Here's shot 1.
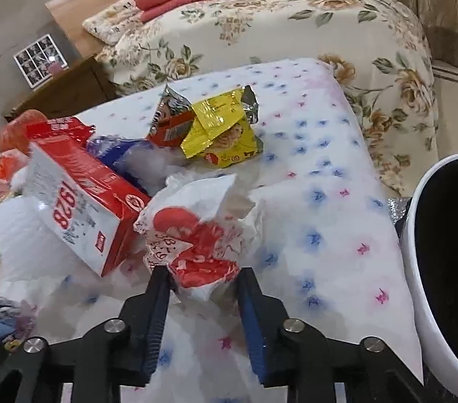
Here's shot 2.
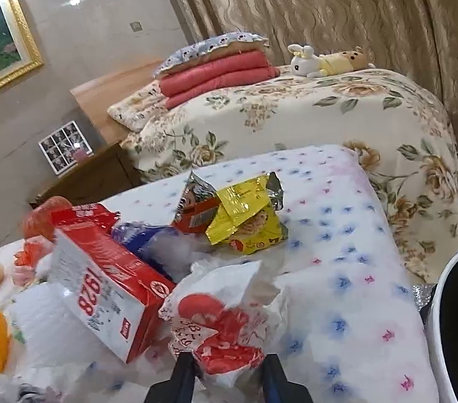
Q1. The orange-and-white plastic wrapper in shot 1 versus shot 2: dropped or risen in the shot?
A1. Risen

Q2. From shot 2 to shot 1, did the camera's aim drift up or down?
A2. Down

